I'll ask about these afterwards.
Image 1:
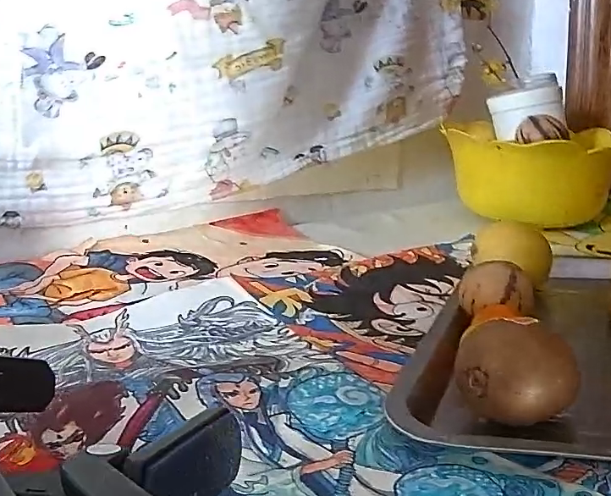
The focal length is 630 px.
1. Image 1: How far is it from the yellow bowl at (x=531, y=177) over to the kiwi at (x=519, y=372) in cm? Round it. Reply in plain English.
37 cm
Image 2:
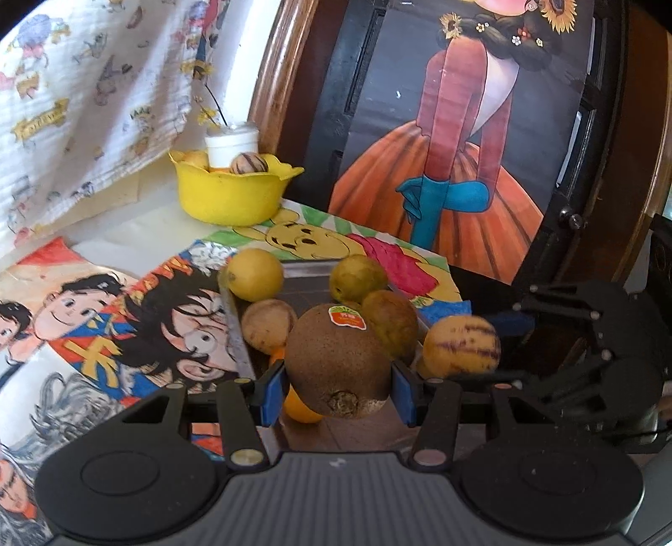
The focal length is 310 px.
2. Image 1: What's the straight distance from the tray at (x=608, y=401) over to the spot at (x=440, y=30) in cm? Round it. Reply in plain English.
approx 51 cm
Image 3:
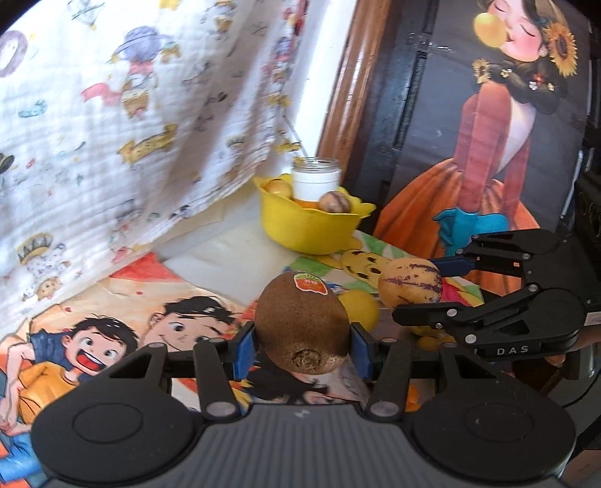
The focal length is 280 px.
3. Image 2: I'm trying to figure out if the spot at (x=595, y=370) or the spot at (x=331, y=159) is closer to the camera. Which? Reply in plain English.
The spot at (x=595, y=370) is in front.
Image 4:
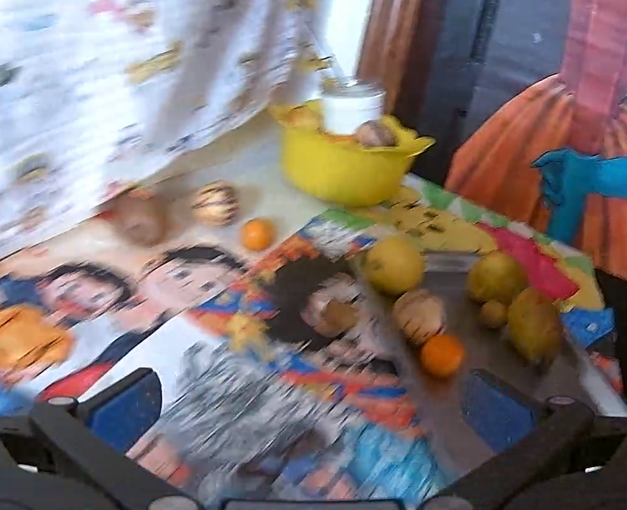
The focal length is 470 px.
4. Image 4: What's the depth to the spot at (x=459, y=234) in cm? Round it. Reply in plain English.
Roughly 62 cm from the viewpoint.
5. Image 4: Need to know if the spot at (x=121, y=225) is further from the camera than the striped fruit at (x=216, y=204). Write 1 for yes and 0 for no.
0
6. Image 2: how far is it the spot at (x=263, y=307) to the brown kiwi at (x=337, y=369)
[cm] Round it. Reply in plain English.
Roughly 13 cm.
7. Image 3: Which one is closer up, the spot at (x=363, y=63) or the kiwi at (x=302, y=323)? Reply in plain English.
The kiwi at (x=302, y=323) is closer to the camera.
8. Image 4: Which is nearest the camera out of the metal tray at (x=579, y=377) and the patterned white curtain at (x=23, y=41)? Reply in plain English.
The patterned white curtain is in front.
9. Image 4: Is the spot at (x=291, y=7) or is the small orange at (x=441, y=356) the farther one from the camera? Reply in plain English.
The more distant is the spot at (x=291, y=7).
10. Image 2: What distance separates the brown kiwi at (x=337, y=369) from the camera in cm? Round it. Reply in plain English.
I'd estimate 13 cm.
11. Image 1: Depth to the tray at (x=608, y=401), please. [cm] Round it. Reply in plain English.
It's roughly 29 cm from the lens.
